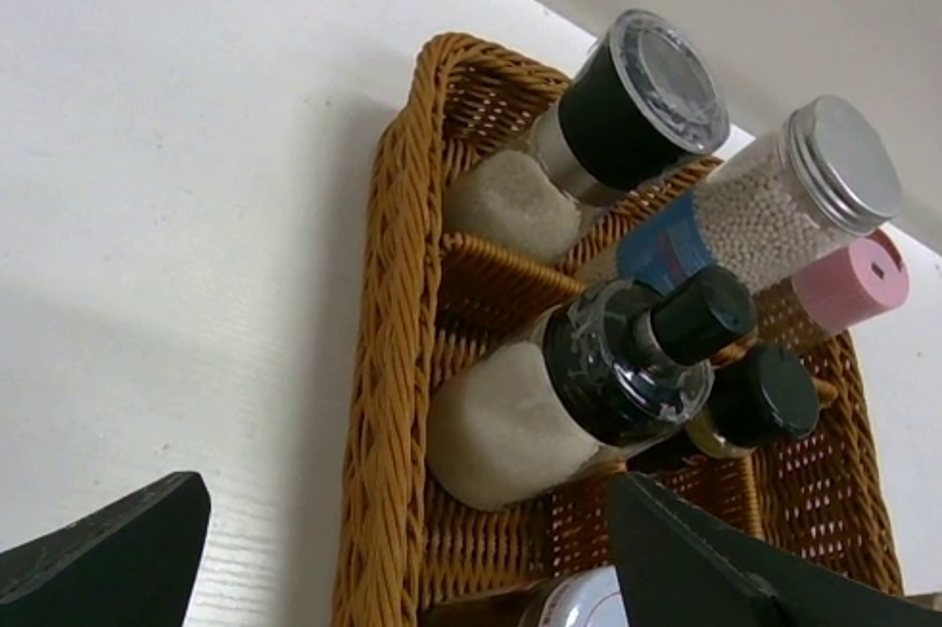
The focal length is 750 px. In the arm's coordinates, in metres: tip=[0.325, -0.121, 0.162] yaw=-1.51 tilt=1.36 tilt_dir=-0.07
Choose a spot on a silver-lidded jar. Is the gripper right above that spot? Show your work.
Silver-lidded jar: at (639, 114)
Going straight down, the gripper lands at: (197, 608)
Error right in the image ≈ 0.098 m
Error up in the image ≈ 0.158 m
Image right, in the arm's axes = (cos(yaw), sin(yaw)) = (cos(-1.51), sin(-1.51)) = (0.061, -0.998)
Image up, in the arm's axes = (-sin(yaw), cos(yaw)) = (0.998, 0.061)
Move = error right · image right + error up · image up = 0.098 · (0.061, -0.998) + 0.158 · (0.998, 0.061) = (0.164, -0.088) m
Goal = tip + move = (0.325, -0.121) + (0.164, -0.088) = (0.489, -0.209) m
Distance to move = √(0.164² + (-0.088)²) = 0.186 m
Lined up (within 0.02 m)? 0.186 ≥ 0.02, so no
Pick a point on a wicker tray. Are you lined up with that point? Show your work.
Wicker tray: at (423, 330)
Going straight down, the gripper lands at: (197, 608)
Error right in the image ≈ 0.055 m
Error up in the image ≈ 0.097 m
Image right, in the arm's axes = (cos(yaw), sin(yaw)) = (cos(-1.51), sin(-1.51)) = (0.061, -0.998)
Image up, in the arm's axes = (-sin(yaw), cos(yaw)) = (0.998, 0.061)
Move = error right · image right + error up · image up = 0.055 · (0.061, -0.998) + 0.097 · (0.998, 0.061) = (0.100, -0.049) m
Goal = tip + move = (0.325, -0.121) + (0.100, -0.049) = (0.425, -0.170) m
Distance to move = √(0.100² + (-0.049)²) = 0.111 m
Lined up (within 0.02 m)? 0.111 ≥ 0.02, so no
